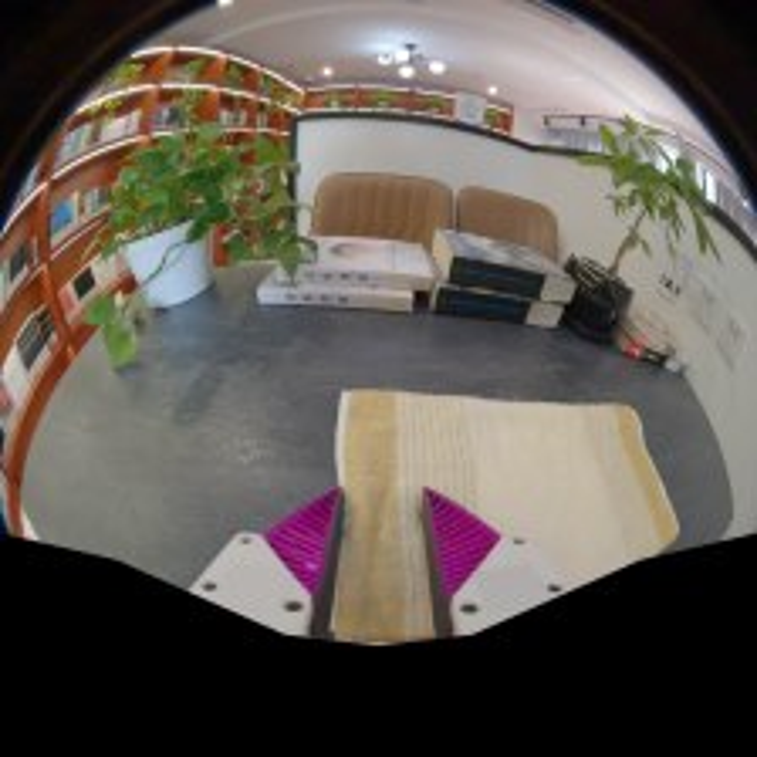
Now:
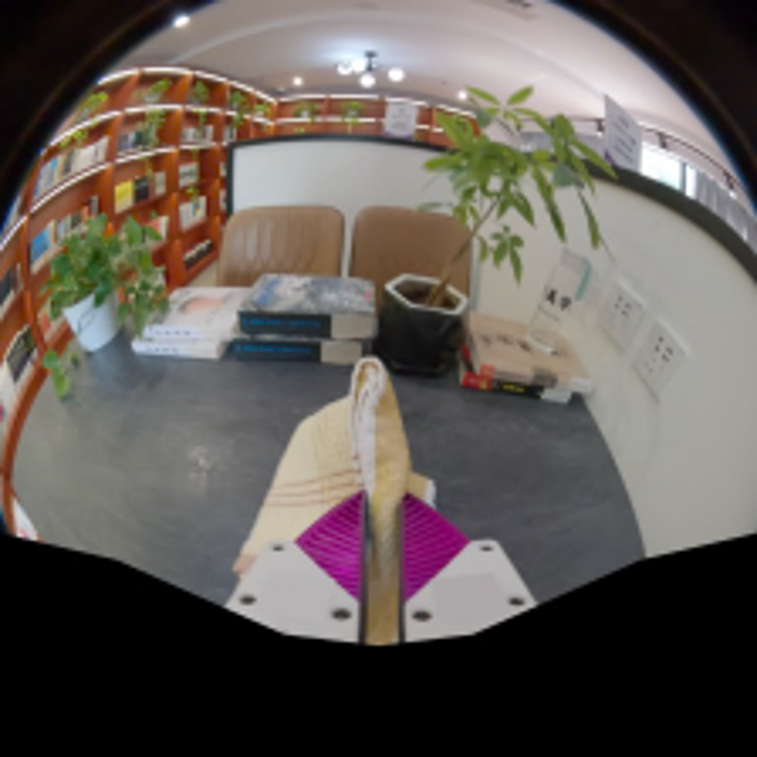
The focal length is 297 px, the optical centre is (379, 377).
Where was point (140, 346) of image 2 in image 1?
[274, 293]
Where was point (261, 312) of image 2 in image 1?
[480, 261]
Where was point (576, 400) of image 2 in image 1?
[681, 370]
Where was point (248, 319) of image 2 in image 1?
[462, 267]
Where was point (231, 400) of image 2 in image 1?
[461, 358]
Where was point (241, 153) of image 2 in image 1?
[305, 126]
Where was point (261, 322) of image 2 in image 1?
[477, 273]
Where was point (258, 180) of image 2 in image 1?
[324, 154]
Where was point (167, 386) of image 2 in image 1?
[350, 342]
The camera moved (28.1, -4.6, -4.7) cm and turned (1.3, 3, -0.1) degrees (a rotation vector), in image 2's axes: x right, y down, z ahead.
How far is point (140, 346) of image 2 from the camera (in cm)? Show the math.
Match in image 1: (274, 293)
Lens distortion: too large to triangulate
Depth by eye ≈ 41.2 cm
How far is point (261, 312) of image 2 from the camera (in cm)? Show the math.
Match in image 1: (480, 261)
Lens distortion: too large to triangulate
Depth by eye ≈ 39.7 cm
